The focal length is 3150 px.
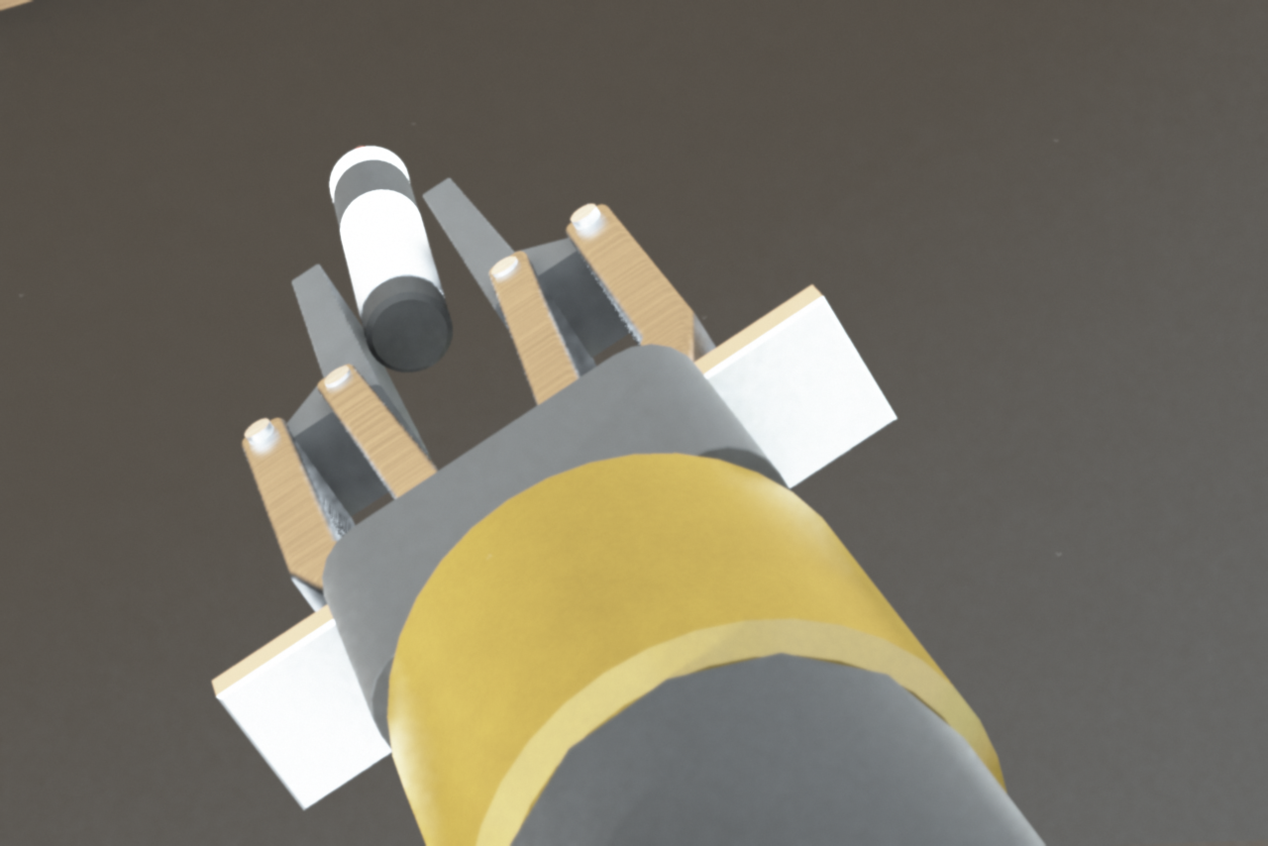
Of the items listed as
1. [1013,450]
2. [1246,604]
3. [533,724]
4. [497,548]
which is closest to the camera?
[533,724]

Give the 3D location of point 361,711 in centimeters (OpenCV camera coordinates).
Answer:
(-3.8, 4.0, 43.8)

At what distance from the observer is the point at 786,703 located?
33.3 cm

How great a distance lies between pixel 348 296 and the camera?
228.9 centimetres

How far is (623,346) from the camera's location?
7.310ft

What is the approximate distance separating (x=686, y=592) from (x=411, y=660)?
0.046 meters

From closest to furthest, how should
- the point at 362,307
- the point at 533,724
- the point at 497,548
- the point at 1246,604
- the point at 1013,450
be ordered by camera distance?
1. the point at 533,724
2. the point at 497,548
3. the point at 362,307
4. the point at 1246,604
5. the point at 1013,450

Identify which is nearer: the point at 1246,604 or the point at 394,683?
the point at 394,683

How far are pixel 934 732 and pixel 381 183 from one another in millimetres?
256

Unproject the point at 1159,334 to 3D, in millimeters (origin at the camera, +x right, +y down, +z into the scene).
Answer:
(370, -62, 2218)

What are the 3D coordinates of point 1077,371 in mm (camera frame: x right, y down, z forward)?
(308, -35, 2186)

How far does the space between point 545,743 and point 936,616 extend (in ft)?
5.433

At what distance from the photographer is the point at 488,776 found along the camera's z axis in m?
0.348

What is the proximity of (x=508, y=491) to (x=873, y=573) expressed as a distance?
1619mm

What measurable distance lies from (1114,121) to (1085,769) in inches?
28.82

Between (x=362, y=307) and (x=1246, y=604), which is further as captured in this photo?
(x=1246, y=604)

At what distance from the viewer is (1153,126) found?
2.437m

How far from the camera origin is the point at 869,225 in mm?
2340

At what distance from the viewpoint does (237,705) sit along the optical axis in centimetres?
43.3

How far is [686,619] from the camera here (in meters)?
0.346

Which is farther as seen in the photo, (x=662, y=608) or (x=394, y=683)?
(x=394, y=683)

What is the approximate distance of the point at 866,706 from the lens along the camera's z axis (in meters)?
0.336
